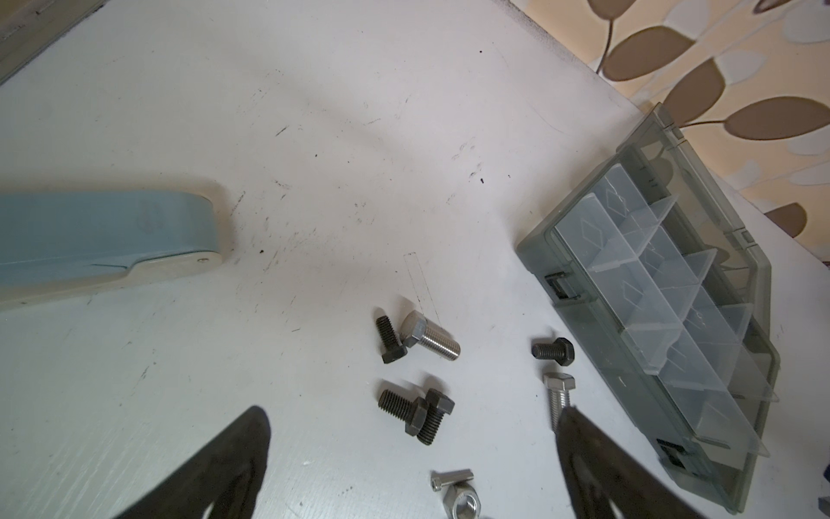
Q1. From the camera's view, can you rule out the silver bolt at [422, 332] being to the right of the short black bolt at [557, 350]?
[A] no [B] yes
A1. [B] yes

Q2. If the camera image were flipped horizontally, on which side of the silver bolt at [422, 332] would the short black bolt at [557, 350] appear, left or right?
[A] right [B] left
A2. [B] left

